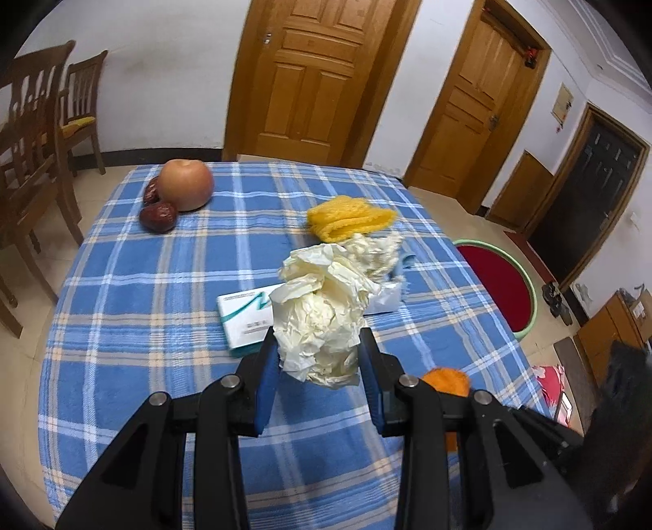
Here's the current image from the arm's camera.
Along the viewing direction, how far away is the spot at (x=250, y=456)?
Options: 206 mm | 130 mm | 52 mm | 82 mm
130 mm
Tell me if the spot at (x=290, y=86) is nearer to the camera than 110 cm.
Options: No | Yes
No
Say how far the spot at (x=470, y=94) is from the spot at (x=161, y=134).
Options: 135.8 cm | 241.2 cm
241.2 cm
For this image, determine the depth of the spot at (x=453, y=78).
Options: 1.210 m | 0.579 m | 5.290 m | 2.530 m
1.210 m
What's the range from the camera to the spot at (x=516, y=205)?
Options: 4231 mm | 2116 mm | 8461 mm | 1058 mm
2116 mm
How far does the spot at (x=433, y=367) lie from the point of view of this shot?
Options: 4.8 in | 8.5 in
8.5 in
